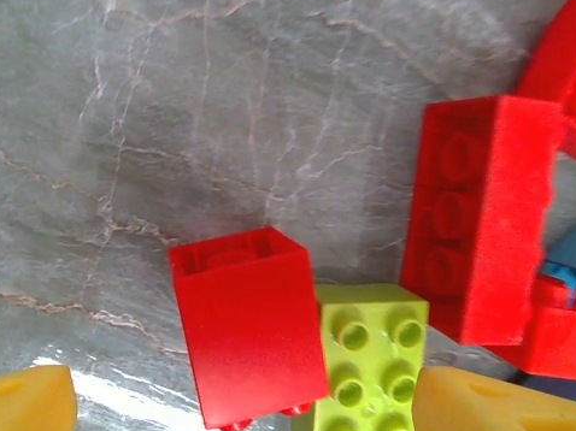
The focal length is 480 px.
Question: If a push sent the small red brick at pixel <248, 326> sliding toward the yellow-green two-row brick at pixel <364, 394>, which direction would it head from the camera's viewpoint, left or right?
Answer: Right

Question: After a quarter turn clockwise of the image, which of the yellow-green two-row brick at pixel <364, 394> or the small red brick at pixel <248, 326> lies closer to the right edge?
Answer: The small red brick

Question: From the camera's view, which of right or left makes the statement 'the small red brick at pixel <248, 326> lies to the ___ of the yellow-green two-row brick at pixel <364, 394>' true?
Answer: Left

